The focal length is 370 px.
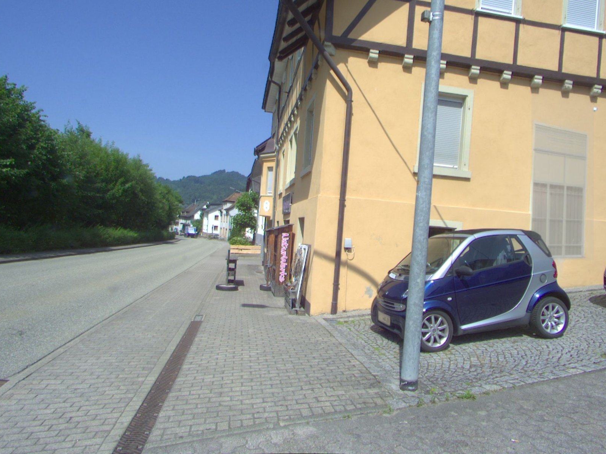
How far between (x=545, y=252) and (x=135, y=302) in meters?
7.63

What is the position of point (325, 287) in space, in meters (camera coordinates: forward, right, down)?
(7.44, 0.46, 1.17)

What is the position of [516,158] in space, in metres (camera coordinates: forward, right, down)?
(8.19, 4.65, -1.44)

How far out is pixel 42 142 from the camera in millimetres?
21998

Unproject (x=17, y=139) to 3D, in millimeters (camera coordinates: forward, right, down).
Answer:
(18444, -14192, -4182)

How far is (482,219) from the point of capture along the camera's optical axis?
8023mm

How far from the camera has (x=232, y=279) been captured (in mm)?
12224

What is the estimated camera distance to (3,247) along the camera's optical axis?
17.2m

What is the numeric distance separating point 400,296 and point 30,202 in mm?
25551

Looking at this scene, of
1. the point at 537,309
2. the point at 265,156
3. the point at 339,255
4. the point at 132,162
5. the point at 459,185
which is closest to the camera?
the point at 537,309

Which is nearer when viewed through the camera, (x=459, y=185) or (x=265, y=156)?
(x=459, y=185)

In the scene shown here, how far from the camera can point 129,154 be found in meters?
41.4

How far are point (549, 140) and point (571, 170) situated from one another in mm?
990

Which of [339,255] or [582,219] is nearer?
[339,255]

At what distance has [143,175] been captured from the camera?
1632 inches

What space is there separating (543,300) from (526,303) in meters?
0.27

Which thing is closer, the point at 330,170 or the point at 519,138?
the point at 330,170

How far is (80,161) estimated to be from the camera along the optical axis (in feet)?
100

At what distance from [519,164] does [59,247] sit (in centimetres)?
2469

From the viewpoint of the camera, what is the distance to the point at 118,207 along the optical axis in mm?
37296

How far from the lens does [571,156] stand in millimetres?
8547

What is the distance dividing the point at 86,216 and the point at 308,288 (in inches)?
1193

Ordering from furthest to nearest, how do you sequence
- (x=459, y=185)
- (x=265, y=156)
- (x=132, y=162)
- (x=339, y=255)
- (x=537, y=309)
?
(x=132, y=162) → (x=265, y=156) → (x=459, y=185) → (x=339, y=255) → (x=537, y=309)
